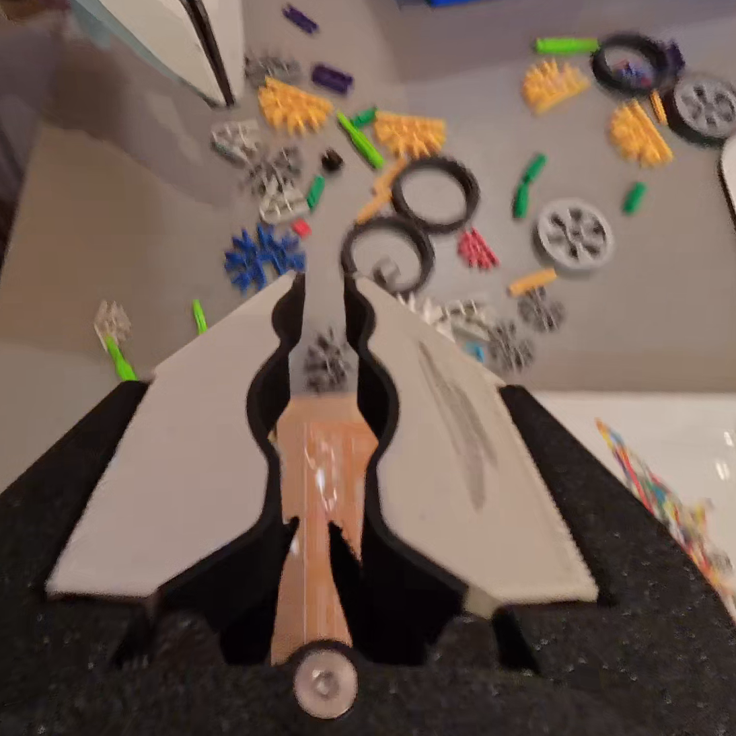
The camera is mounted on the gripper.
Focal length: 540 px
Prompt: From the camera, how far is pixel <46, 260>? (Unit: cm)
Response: 23.7 cm

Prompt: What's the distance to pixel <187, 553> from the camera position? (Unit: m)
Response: 0.067 m

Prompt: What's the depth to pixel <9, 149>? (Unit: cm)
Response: 34.6 cm

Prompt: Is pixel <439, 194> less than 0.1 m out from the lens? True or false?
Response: False

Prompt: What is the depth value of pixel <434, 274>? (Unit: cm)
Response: 26.4 cm

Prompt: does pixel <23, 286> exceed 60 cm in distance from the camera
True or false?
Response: False

